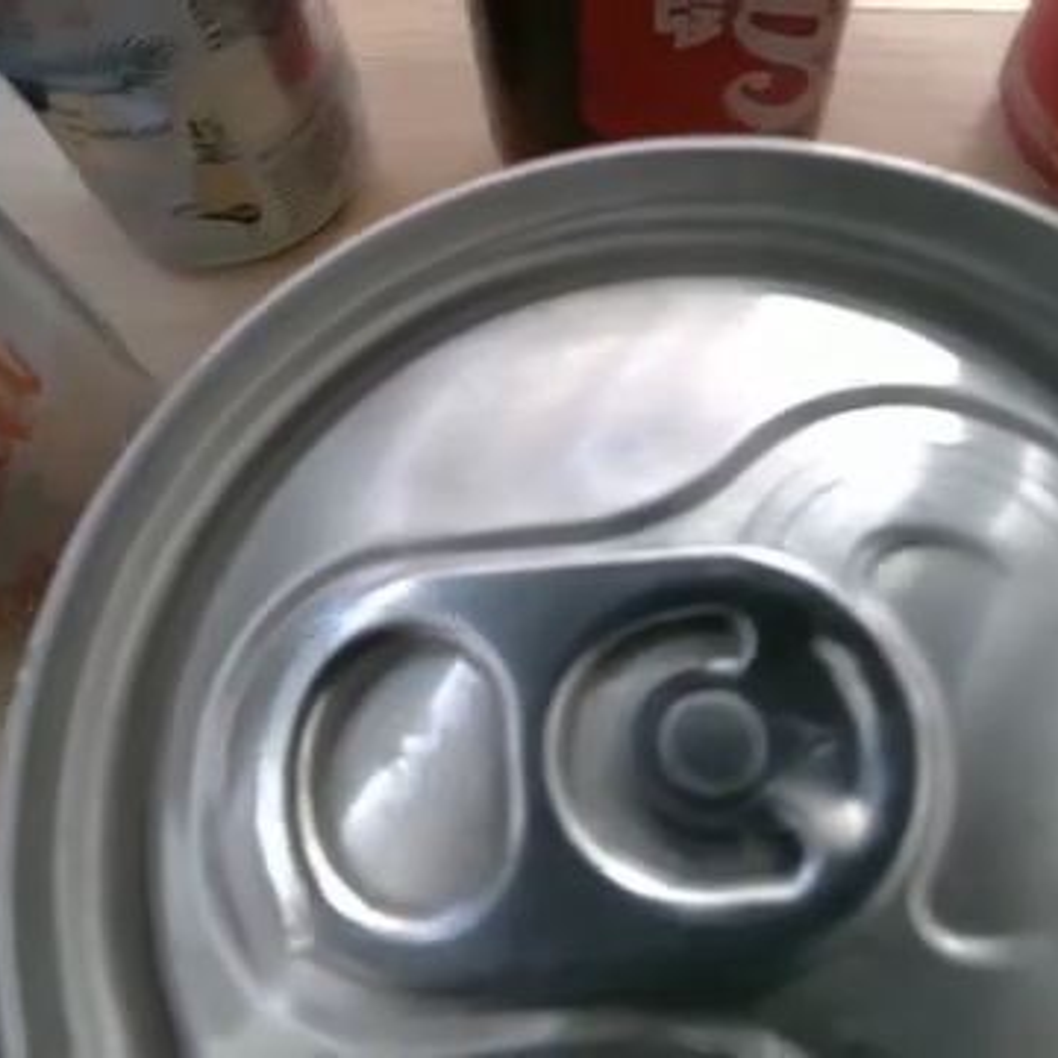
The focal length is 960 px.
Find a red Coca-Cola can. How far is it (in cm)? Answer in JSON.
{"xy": [603, 72], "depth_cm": 14.2}
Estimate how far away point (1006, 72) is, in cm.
18.4
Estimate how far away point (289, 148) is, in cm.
17.1
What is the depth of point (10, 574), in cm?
10.3
